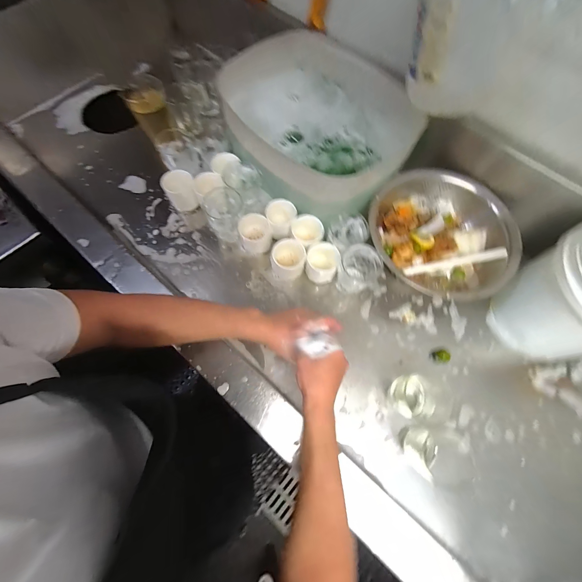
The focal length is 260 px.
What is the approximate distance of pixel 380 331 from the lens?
1.784 feet

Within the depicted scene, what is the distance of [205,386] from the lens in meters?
1.269

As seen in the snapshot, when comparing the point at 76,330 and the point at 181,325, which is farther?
the point at 181,325

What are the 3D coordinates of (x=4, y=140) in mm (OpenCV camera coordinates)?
(-711, -375, 656)

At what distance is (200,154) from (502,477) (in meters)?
0.897

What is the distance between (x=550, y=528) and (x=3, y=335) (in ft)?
2.589

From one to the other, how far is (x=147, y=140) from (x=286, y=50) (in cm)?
39.8

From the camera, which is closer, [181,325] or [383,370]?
[181,325]

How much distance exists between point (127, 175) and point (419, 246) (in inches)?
28.07

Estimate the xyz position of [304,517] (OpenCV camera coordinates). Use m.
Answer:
(0.015, 0.253, 0.294)

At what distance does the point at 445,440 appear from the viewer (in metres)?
0.466

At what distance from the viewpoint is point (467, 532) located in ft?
1.397

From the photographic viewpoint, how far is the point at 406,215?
594 mm

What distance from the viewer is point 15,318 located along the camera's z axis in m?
0.249

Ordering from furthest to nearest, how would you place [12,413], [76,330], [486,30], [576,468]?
[576,468]
[486,30]
[76,330]
[12,413]

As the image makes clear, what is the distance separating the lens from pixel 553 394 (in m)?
0.509

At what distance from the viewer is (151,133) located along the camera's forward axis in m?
0.601

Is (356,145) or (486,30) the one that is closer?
(486,30)

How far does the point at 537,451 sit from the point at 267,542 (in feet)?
3.526

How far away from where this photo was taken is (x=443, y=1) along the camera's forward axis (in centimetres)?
34.7

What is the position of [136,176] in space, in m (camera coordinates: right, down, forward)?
(-0.381, -0.285, 0.654)

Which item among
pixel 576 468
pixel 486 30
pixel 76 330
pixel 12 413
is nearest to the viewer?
pixel 12 413

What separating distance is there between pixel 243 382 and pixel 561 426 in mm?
594
